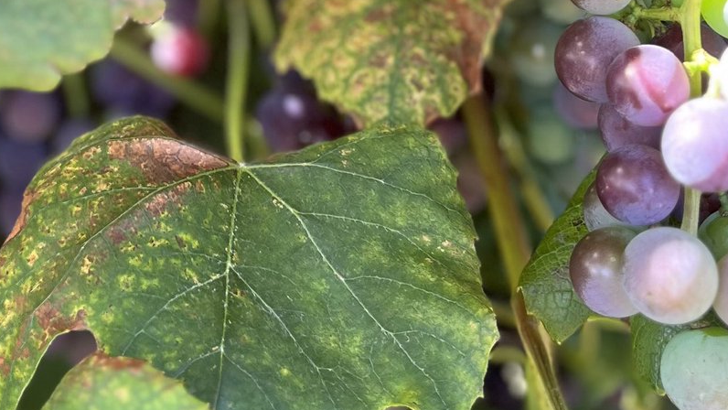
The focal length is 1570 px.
Question: Tell me which of the purple grape at <709, 145> and the green grape leaf at <253, 290> is more distant from the lens.
Answer: the green grape leaf

Question: Find the distance between the green grape leaf at <253, 290> and the green grape at <709, 374>.
Answer: about 9.6 cm

